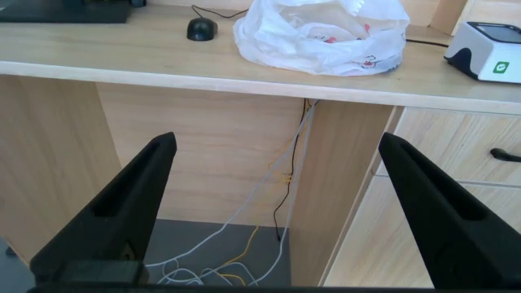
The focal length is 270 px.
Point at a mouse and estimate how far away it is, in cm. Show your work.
Position in the image: (201, 32)
Edges: (187, 29), (216, 29)
Size in pixels = 216 - 187 = 29 px
True size ≈ 5.7 cm
Depth = focal length * true size / size in pixels = 270 * 5.7 / 29 = 53.1 cm
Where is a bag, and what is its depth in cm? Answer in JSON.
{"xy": [310, 45], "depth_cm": 35.4}
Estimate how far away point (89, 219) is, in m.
0.078
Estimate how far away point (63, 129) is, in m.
0.800
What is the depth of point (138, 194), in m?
0.090
